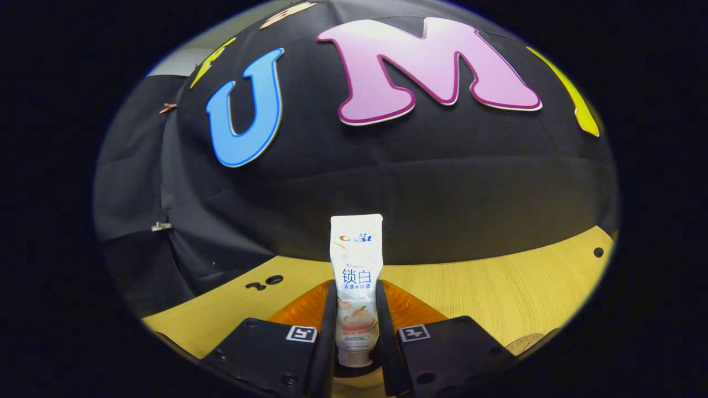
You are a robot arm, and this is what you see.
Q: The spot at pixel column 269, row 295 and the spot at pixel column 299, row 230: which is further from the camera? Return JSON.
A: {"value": "spot at pixel column 299, row 230"}
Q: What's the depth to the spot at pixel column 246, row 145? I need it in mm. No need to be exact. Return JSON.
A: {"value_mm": 318}
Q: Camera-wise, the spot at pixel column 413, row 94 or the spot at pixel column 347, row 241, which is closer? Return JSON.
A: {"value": "spot at pixel column 347, row 241"}
